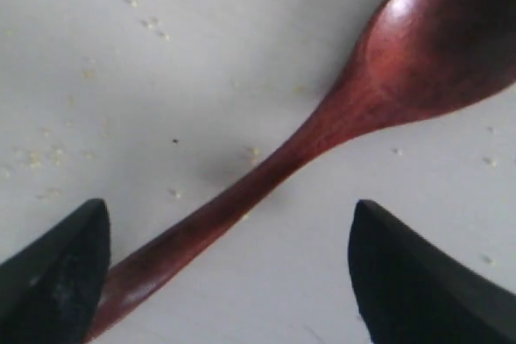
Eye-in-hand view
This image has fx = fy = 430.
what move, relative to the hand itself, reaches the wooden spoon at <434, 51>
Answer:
Right 5.6 cm / up 4.7 cm / forward 1.7 cm
